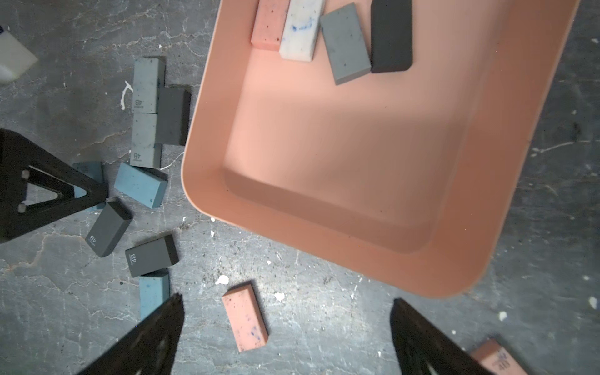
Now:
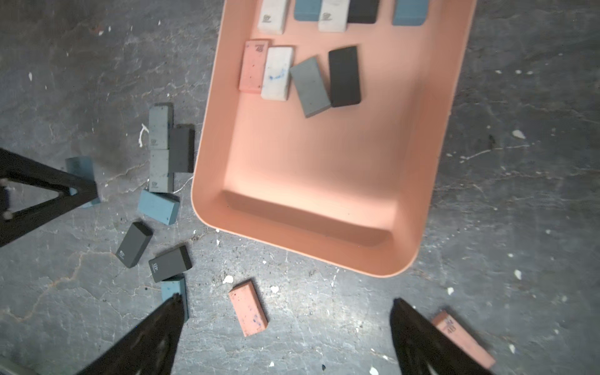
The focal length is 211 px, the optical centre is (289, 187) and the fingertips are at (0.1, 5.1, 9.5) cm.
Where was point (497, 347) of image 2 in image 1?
out of view
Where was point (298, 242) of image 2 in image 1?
[313, 242]
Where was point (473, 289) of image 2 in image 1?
[533, 316]
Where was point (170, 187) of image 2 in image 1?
[156, 162]
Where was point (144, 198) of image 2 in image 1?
[123, 173]
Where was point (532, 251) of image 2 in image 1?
out of view
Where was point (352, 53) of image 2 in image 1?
[406, 1]
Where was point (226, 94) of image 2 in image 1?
[235, 44]
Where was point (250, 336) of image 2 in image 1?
[245, 351]
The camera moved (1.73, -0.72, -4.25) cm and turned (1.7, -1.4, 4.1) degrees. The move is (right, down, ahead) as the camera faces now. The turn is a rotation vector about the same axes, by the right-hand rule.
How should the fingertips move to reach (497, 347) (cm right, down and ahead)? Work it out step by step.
Match in image 1: out of view, so can't triangulate
Estimated depth ≈ 17.7 cm
Right of the camera ≈ 17.6 cm
Down from the camera ≈ 12.5 cm
From the fingertips = (right, down, depth) − fingertips = (17.6, 12.5, 17.7) − (0.1, 5.1, 9.5) = (17.5, 7.4, 8.2) cm
Between the fingers? no
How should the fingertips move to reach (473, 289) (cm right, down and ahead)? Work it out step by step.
Match in image 1: (533, 316)
Lens distortion: small
Without the rotation = (533, 316) rotated by (-1.7, 1.4, -4.1) degrees = (559, 310)
Parallax in x = 559 − 473 = 86 px
Pixels from centre = 559 − 289 = 270 px
Depth = (focal length × move right − pixels from centre × move ahead) / parallax = (211 × 1.73 − 270 × (-4.25)) / 86 = (365.03 − (-1147.5)) / 86 = 1512.53 / 86 = 17.6 cm
Right of the camera ≈ 15.5 cm
Down from the camera ≈ 8.0 cm
From the fingertips = (right, down, depth) − fingertips = (15.5, 8.0, 17.6) − (0.1, 5.1, 9.5) = (15.4, 2.9, 8.1) cm
Between the fingers? no
